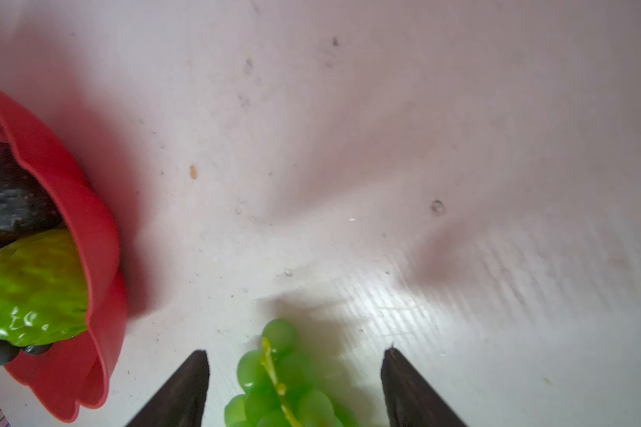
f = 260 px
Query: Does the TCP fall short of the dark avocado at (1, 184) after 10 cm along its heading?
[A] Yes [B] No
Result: [B]
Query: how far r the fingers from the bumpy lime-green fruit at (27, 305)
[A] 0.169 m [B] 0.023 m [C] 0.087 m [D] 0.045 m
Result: [A]
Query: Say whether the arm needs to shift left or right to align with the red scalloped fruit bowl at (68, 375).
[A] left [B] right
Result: [A]
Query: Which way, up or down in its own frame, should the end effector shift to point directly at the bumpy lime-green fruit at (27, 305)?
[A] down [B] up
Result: [A]
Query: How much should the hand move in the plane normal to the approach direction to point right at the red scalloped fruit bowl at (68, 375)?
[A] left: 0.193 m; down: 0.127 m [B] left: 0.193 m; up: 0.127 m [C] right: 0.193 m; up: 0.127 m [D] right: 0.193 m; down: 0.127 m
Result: [A]
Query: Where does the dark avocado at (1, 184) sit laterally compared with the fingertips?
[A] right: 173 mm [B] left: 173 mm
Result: [B]
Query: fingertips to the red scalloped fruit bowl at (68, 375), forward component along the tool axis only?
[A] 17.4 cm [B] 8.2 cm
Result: [B]
